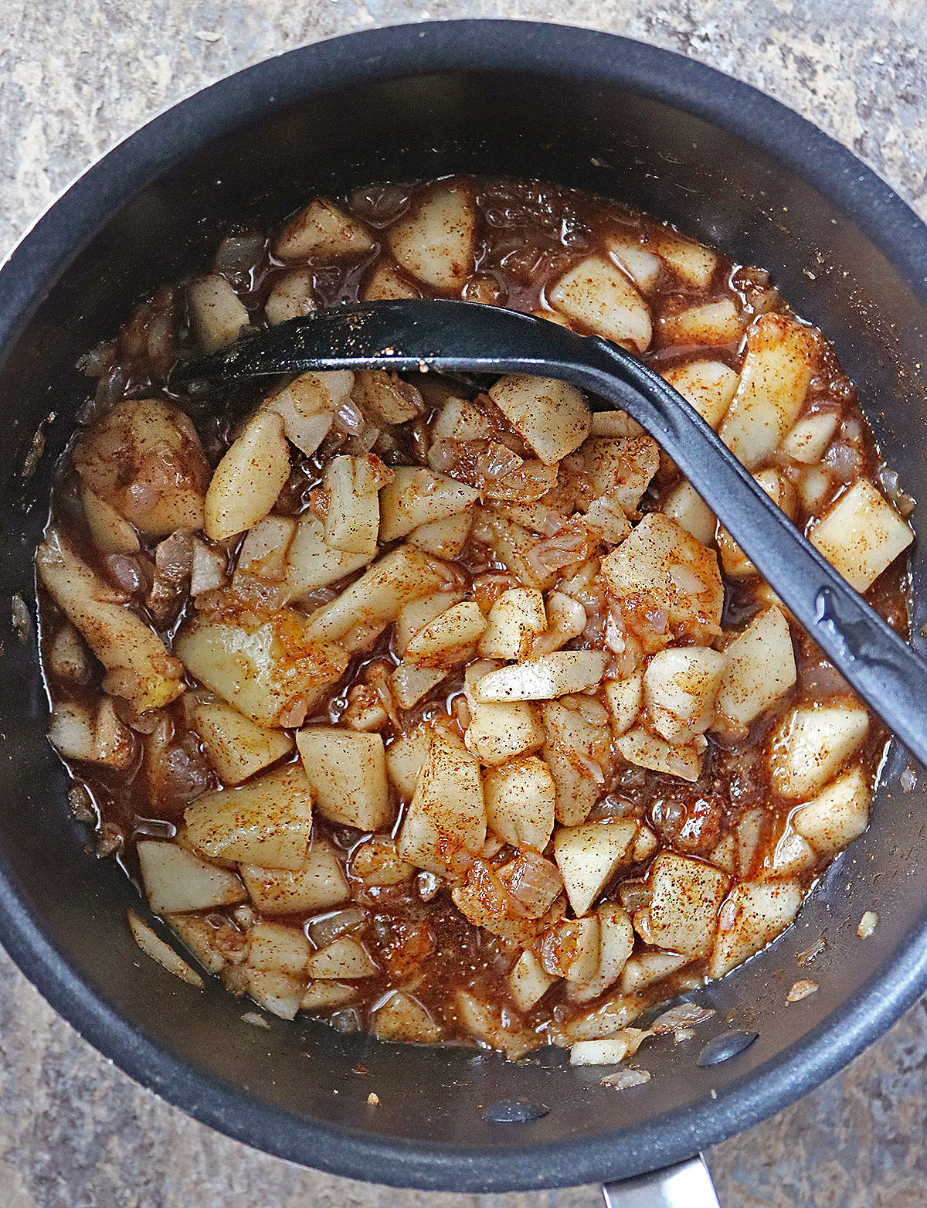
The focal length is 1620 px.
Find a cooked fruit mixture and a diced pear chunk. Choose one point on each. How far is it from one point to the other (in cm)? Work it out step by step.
Cooked fruit mixture: pixel (460, 632), depth ≈ 32.3 cm
Diced pear chunk: pixel (110, 630), depth ≈ 32.2 cm
Difference in the image plane ≈ 7.0 cm
Depth difference = 32.3 - 32.2 = 0.1 cm
Total distance = √(difference in the image plane² + depth difference²) = √(7.0² + 0.1²) = 7.0 cm
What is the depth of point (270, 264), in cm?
33.3
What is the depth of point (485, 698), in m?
0.32
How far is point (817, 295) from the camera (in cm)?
33.1
